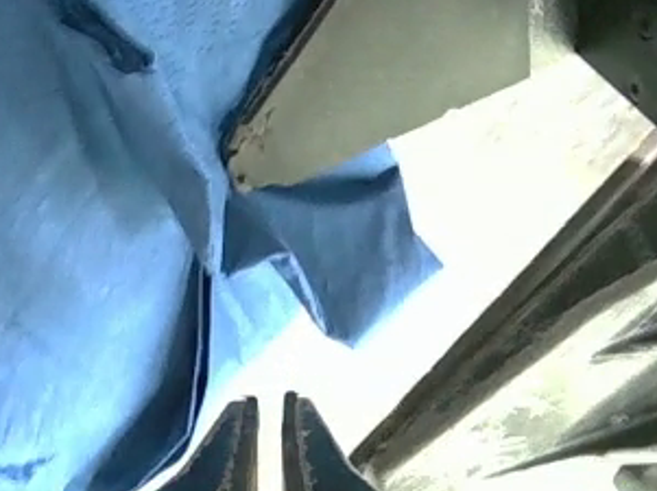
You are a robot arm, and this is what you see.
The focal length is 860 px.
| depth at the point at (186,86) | 0.154m. |
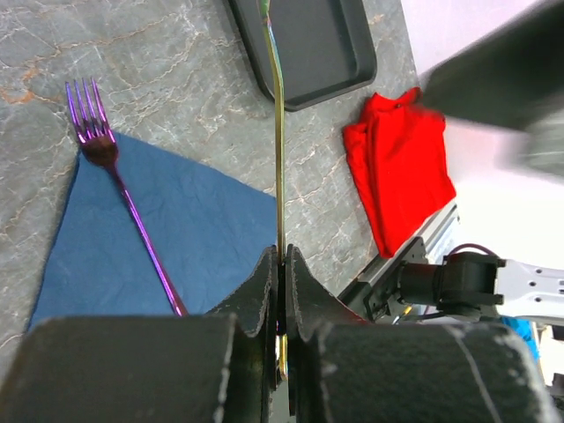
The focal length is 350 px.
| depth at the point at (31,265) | 0.218m. |
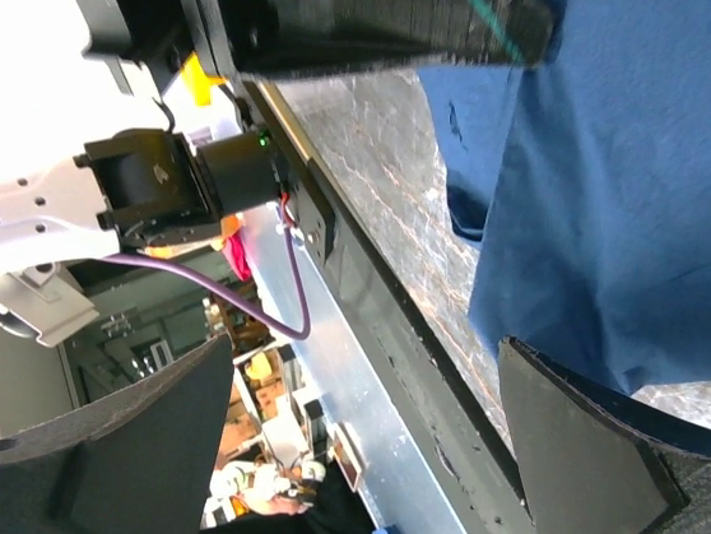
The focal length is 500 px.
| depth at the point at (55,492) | 0.065m. |
